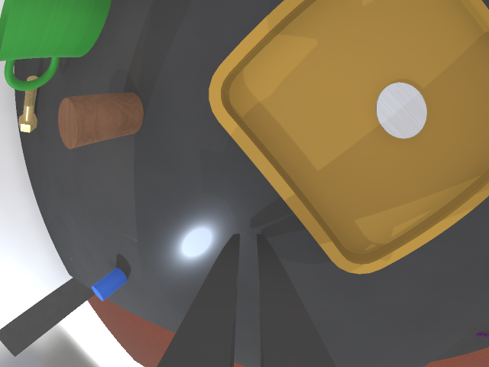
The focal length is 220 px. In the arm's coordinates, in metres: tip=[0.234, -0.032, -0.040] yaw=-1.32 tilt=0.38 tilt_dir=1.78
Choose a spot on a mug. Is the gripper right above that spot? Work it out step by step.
Mug: at (53, 39)
Going straight down, the gripper lands at: (250, 233)
Error right in the image ≈ -0.148 m
Error up in the image ≈ 0.146 m
Image right, in the arm's axes = (cos(yaw), sin(yaw)) = (cos(-1.32), sin(-1.32)) = (0.248, -0.969)
Image up, in the arm's axes = (-sin(yaw), cos(yaw)) = (0.969, 0.248)
Move = error right × image right + error up × image up = -0.148 × (0.248, -0.969) + 0.146 × (0.969, 0.248) = (0.105, 0.180) m
Goal = tip + move = (0.234, -0.032) + (0.105, 0.180) = (0.339, 0.148) m
Distance to move = √(0.105² + 0.180²) = 0.208 m
Lined up (within 0.02 m)? 0.208 ≥ 0.02, so no
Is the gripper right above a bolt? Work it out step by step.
Bolt: at (28, 116)
Going straight down, the gripper lands at: (250, 233)
Error right in the image ≈ -0.358 m
Error up in the image ≈ 0.099 m
Image right, in the arm's axes = (cos(yaw), sin(yaw)) = (cos(-1.32), sin(-1.32)) = (0.248, -0.969)
Image up, in the arm's axes = (-sin(yaw), cos(yaw)) = (0.969, 0.248)
Move = error right × image right + error up × image up = -0.358 × (0.248, -0.969) + 0.099 × (0.969, 0.248) = (0.007, 0.371) m
Goal = tip + move = (0.234, -0.032) + (0.007, 0.371) = (0.241, 0.339) m
Distance to move = √(0.007² + 0.371²) = 0.371 m
Lined up (within 0.02 m)? 0.371 ≥ 0.02, so no
